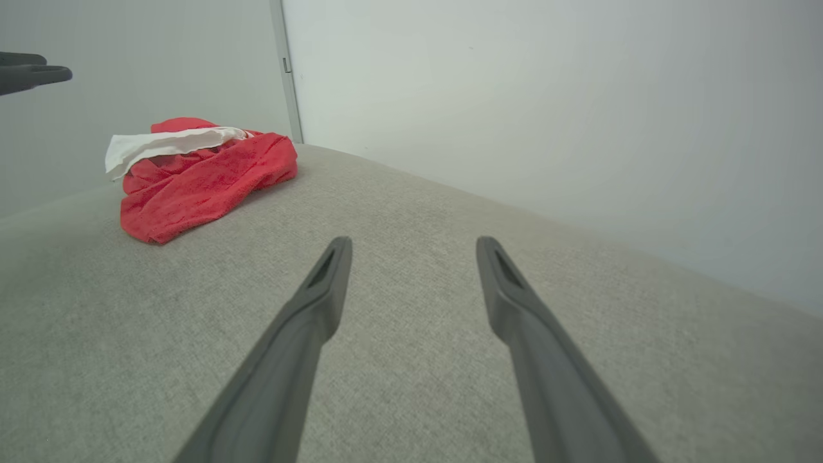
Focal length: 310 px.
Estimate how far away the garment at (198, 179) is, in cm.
31.7
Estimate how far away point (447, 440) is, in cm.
13.9
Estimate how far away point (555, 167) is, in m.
0.50
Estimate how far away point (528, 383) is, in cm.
6.7
